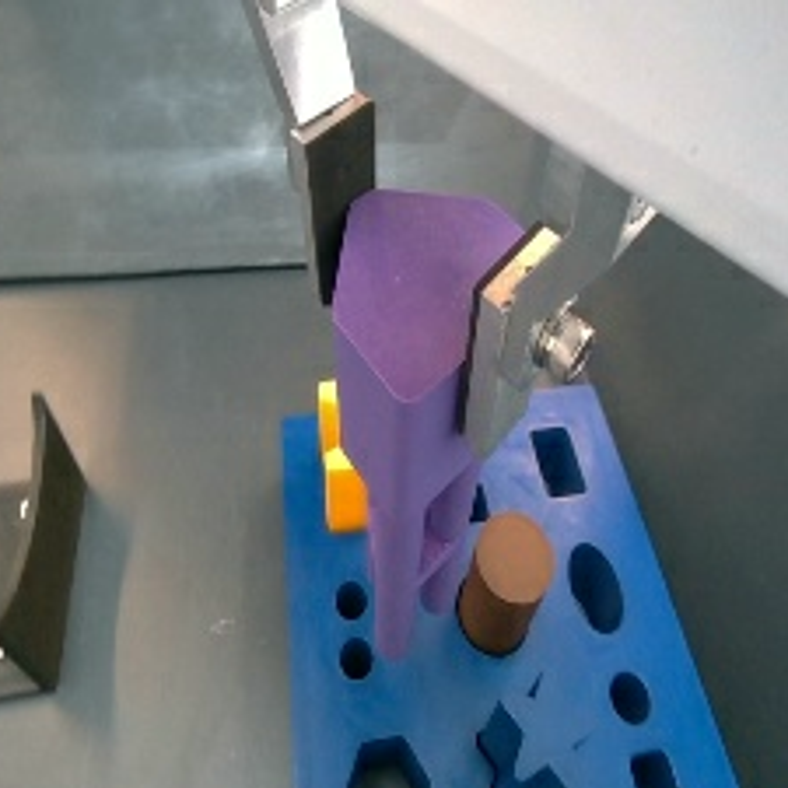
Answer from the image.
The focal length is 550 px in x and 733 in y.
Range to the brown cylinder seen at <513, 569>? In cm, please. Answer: around 27.9 cm
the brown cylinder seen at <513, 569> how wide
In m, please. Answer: around 0.036 m
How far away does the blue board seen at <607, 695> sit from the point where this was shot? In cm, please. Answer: around 30.4 cm
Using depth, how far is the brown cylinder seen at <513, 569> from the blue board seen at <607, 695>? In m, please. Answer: around 0.086 m
